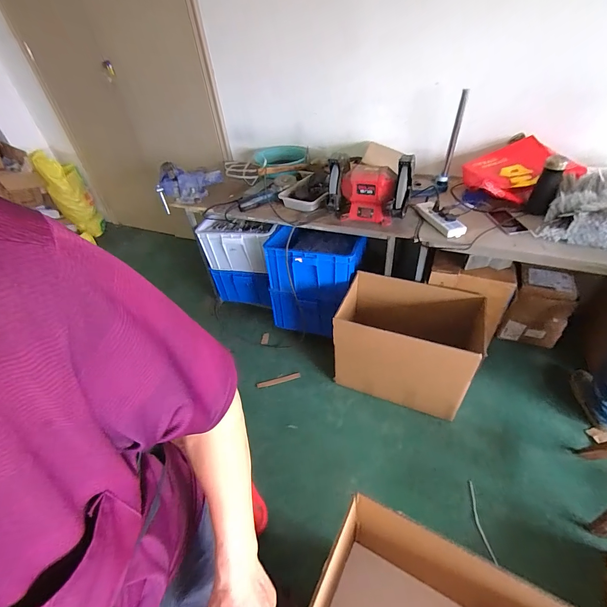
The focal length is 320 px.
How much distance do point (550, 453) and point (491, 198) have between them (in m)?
0.963

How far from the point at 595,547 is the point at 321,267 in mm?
1248

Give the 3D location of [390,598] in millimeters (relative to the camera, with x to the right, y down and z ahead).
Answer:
(233, 783, 852)

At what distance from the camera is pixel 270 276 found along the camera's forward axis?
1.452 m

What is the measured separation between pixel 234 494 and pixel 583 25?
1418 mm

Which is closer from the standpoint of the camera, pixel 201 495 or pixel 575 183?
pixel 201 495

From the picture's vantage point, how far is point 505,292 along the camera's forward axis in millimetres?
1141

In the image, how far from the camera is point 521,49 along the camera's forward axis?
976 mm

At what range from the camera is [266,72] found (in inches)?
46.37

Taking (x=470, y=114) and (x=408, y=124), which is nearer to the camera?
(x=470, y=114)

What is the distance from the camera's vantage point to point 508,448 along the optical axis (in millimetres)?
1196

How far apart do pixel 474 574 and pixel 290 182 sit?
1310 mm

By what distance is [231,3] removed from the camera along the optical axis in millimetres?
856

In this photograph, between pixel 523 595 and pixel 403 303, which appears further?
pixel 403 303

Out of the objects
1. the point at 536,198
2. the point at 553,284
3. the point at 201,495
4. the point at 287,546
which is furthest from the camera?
the point at 553,284

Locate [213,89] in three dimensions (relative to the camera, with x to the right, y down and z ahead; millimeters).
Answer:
(-444, -1057, 1549)

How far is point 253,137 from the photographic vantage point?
1.716m

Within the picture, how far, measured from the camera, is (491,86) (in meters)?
1.110

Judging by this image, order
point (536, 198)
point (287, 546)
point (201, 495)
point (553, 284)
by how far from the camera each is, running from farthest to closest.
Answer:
point (553, 284), point (536, 198), point (287, 546), point (201, 495)

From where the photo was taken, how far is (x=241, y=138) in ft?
5.840

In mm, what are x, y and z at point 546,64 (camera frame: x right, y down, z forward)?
(765, -756, 1006)

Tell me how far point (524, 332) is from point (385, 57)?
1.250 meters

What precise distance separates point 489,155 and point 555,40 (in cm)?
35.7
